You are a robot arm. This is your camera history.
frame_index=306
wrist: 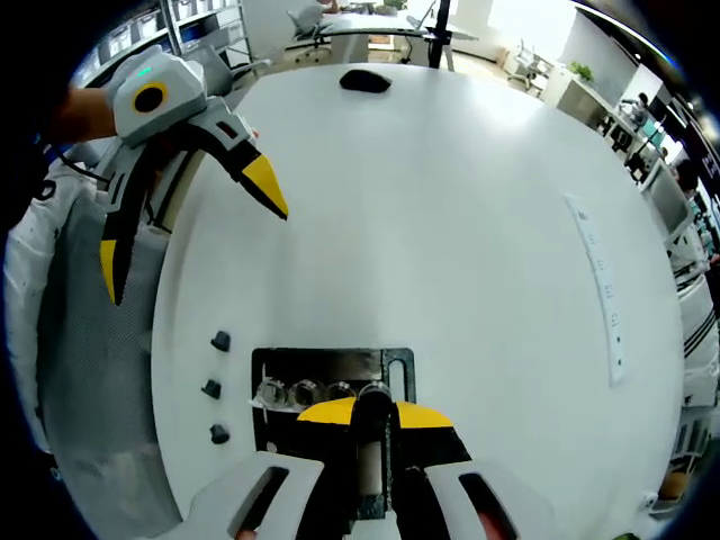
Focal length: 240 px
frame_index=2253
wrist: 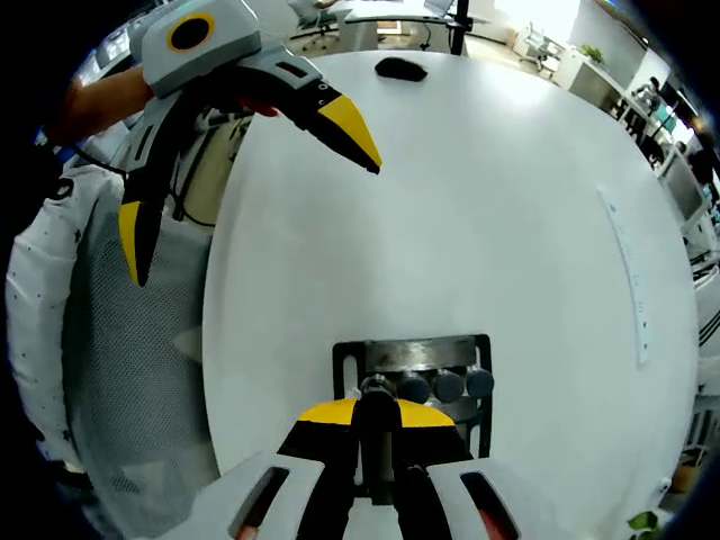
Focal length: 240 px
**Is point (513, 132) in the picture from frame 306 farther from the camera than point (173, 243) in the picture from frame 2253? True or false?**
True.

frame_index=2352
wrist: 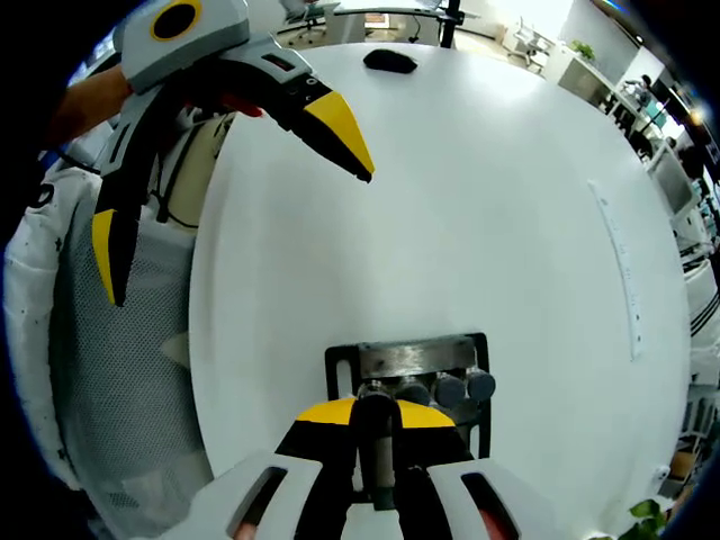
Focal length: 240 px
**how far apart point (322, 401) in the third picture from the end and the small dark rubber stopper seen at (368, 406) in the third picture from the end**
3.3 cm.

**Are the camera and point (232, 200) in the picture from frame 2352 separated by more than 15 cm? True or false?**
True.

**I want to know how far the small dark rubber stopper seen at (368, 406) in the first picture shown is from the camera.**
12.0 cm.

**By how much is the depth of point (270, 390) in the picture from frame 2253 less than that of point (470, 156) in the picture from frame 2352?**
4.9 cm.

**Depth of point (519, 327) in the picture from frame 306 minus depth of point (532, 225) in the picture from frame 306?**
-4.1 cm.

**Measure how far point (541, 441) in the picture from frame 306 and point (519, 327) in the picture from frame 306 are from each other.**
13.4 cm.

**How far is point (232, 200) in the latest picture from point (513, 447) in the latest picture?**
39.9 cm.

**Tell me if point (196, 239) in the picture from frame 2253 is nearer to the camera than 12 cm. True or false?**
False.

